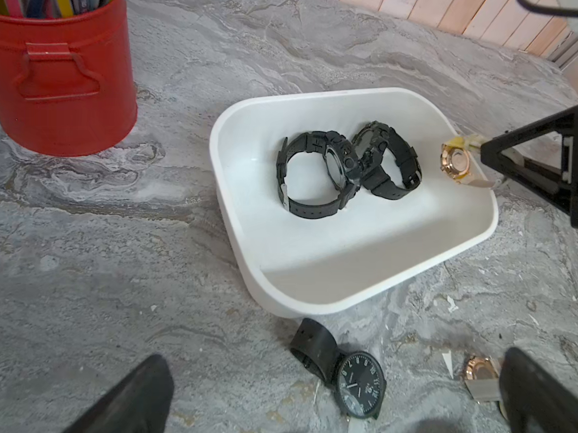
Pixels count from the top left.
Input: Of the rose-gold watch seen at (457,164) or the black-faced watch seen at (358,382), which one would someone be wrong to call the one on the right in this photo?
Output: the black-faced watch
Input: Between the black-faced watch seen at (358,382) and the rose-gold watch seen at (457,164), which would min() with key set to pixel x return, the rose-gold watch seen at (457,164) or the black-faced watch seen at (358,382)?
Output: the black-faced watch
